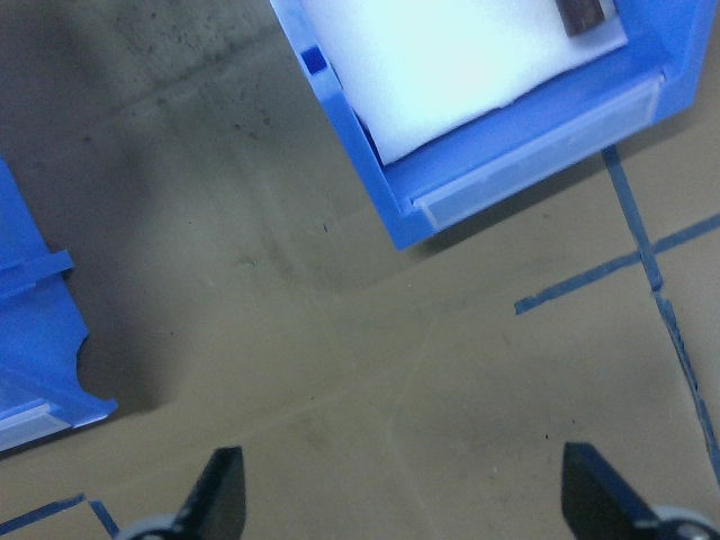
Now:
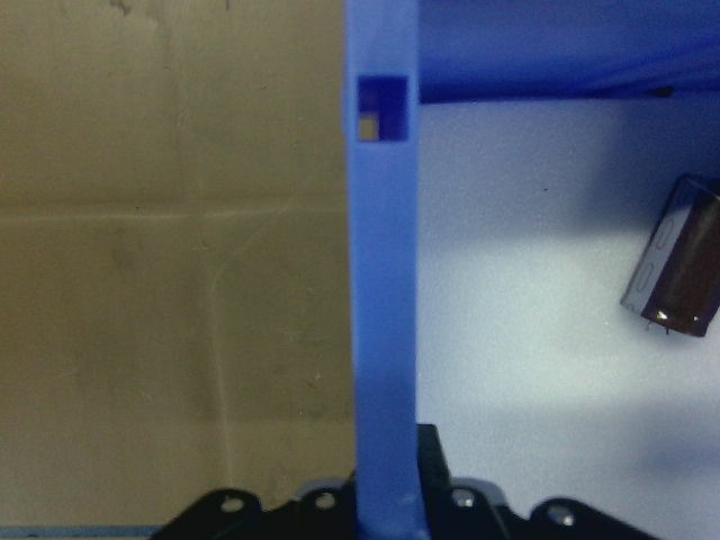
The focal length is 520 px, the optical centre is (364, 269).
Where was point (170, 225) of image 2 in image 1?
[340, 401]
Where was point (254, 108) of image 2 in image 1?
[372, 293]
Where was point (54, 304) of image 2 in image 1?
[275, 490]
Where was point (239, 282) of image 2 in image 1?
[407, 421]
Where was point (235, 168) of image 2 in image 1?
[374, 340]
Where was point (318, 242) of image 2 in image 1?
[457, 368]
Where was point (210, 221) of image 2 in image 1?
[369, 385]
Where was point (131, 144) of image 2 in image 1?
[290, 355]
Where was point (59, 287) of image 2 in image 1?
[274, 477]
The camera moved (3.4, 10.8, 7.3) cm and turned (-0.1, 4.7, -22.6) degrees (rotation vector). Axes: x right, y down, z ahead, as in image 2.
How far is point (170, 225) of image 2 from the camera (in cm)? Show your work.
Same point in image 1: (340, 401)
Lens distortion: small
With the camera's turn undone = (340, 401) rotated by (0.1, -4.7, 22.6) degrees = (249, 374)
Disparity in y = 374 - 225 = 149 px
Pixels from centre = 374 - 269 = 105 px
Depth = (focal length * move down - pixels from centre * move ahead) / disparity = (520 * 10.8 - 105 * 7.3) / 149 = (5616 - 766.5) / 149 = 4849.5 / 149 = 32.5 cm
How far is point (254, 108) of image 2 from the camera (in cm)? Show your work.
Same point in image 1: (372, 293)
Lens distortion: small
With the camera's turn undone = (372, 293) rotated by (0.1, -4.7, 22.6) degrees = (321, 285)
Disparity in y = 285 - 108 = 177 px
Pixels from centre = 285 - 269 = 16 px
Depth = (focal length * move down - pixels from centre * move ahead) / disparity = (520 * 10.8 - 16 * 7.3) / 177 = (5616 - 116.8) / 177 = 5499.2 / 177 = 31.1 cm
